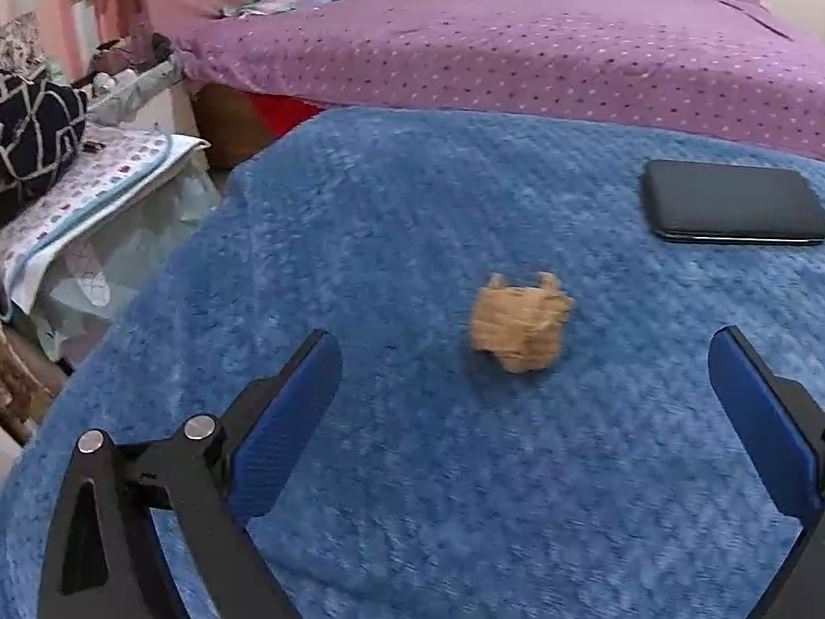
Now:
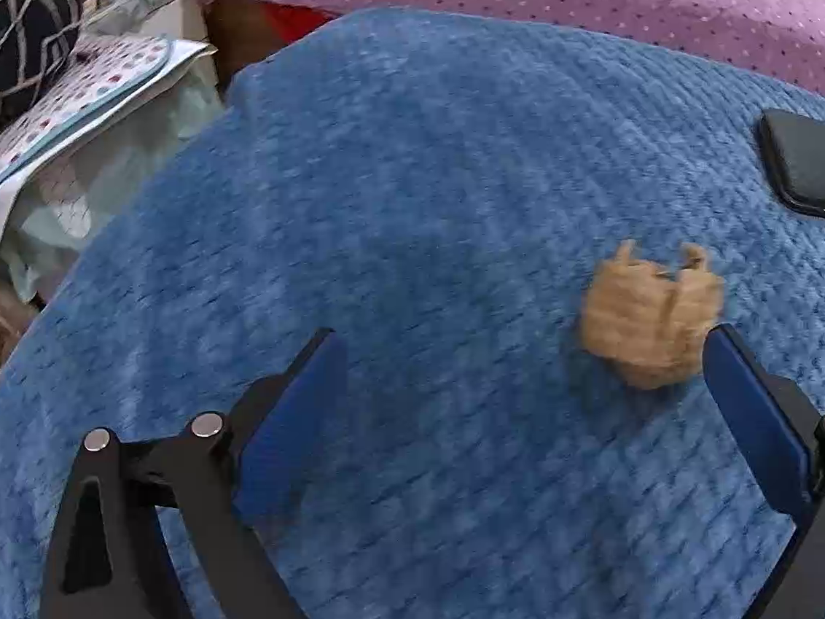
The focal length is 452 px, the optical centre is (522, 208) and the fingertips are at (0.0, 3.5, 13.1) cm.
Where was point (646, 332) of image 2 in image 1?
[503, 330]
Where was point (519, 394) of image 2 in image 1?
[429, 379]
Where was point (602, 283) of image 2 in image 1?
[479, 302]
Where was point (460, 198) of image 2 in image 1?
[395, 255]
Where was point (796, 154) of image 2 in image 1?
[671, 195]
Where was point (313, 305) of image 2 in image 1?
[298, 329]
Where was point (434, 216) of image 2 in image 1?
[377, 268]
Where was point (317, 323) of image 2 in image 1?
[300, 340]
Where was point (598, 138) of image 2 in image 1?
[500, 204]
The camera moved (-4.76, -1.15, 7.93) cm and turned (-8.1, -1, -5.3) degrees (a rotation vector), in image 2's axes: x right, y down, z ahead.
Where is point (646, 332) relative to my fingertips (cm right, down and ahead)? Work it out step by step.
Same point in image 1: (503, 330)
Lens distortion: small
With the camera's turn undone = (503, 330) rotated by (8.1, 1, 5.3) degrees = (503, 262)
Parallax in x = 503 - 646 = -143 px
Pixels from centre = 503 - 522 = -19 px
Depth = (focal length * move right - pixels from centre * move ahead) / parallax = (452 * (-4.76) - (-19) * 7.93) / (-143) = (-2151.52 - (-150.67)) / (-143) = -2000.85 / (-143) = 14.0 cm
Right of the camera: about 4.1 cm
Down from the camera: about 4.1 cm
From the fingertips = (right, down, depth) - fingertips = (4.1, 4.1, 14.0) - (0.0, 3.5, 13.1) = (4.1, 0.6, 0.9) cm
Between the fingers? maybe
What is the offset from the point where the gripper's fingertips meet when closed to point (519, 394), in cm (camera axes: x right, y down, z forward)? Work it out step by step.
Same point in image 1: (429, 379)
Lens distortion: small
With the camera's turn undone = (429, 379) rotated by (8.1, 1, 5.3) degrees = (429, 300)
Parallax in y = 300 - 394 = -94 px
Pixels from centre = 300 - 208 = 92 px
Depth = (focal length * move down - pixels from centre * move ahead) / parallax = (452 * (-1.15) - 92 * 7.93) / (-94) = (-519.8 - 729.56) / (-94) = -1249.36 / (-94) = 13.3 cm
Right of the camera: about -0.1 cm
Down from the camera: about 5.8 cm
From the fingertips = (right, down, depth) - fingertips = (-0.1, 5.8, 13.3) - (0.0, 3.5, 13.1) = (-0.1, 2.3, 0.2) cm
Between the fingers? no
